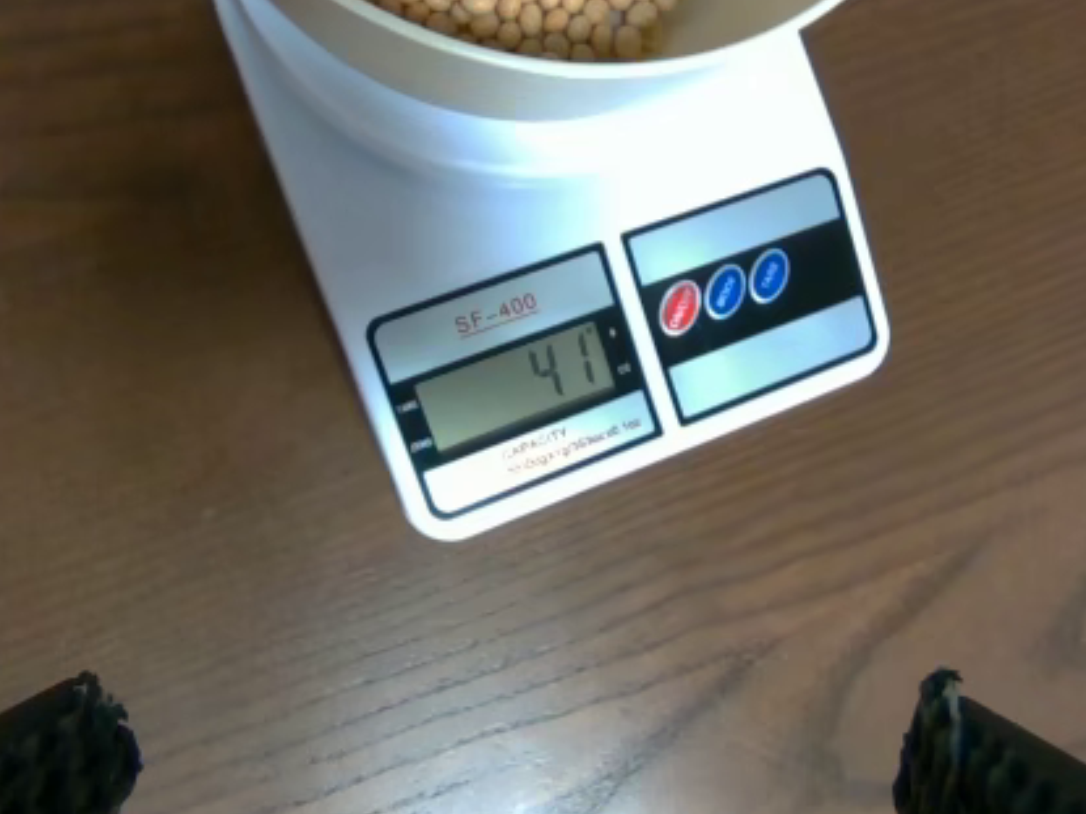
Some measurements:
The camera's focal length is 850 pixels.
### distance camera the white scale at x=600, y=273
22.8 centimetres

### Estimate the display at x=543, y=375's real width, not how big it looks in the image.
1.9 centimetres

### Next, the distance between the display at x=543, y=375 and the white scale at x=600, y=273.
3.2 centimetres

